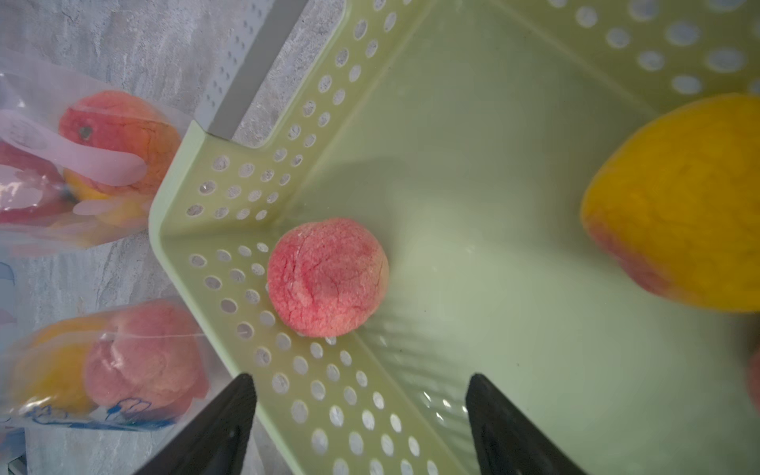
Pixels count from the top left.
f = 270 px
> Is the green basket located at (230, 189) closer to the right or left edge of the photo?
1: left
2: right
1
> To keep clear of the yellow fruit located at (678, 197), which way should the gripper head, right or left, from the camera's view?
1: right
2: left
2
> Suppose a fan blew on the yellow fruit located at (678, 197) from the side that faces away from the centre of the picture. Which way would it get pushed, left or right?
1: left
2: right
1
